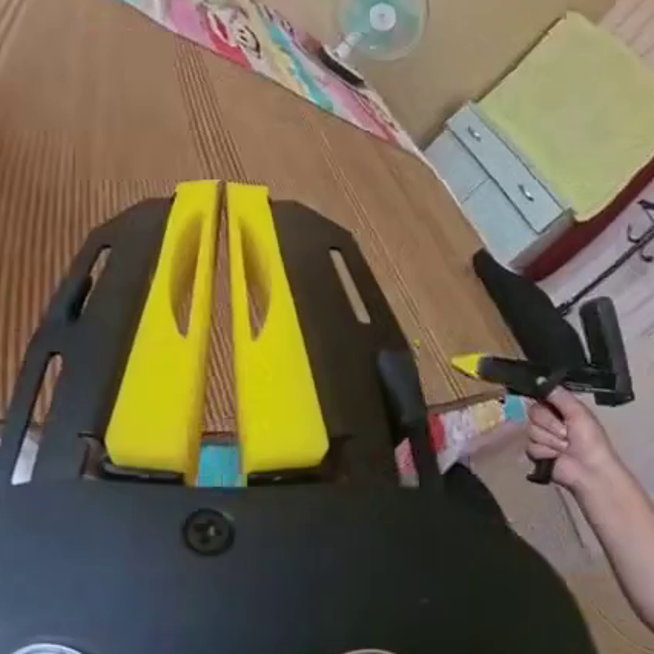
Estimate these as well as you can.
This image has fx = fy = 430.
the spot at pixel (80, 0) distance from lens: 23.7 in
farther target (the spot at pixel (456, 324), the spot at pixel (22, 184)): the spot at pixel (456, 324)
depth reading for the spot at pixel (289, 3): 65.5 in
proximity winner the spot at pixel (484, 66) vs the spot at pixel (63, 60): the spot at pixel (63, 60)
